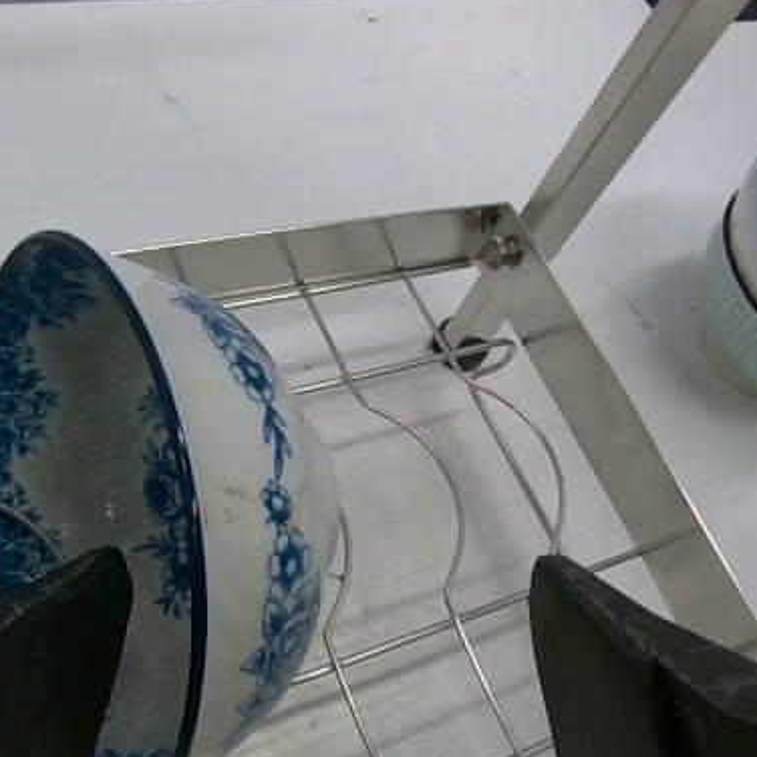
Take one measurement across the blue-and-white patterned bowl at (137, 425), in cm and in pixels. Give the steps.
Physical size ≈ 9.4 cm
Edges: (74, 237), (241, 737)
Apparent size = √((241 - 74)² + (737 - 237)²) = 527 px
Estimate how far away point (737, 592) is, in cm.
22.6
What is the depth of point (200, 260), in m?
0.228
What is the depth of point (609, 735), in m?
0.102
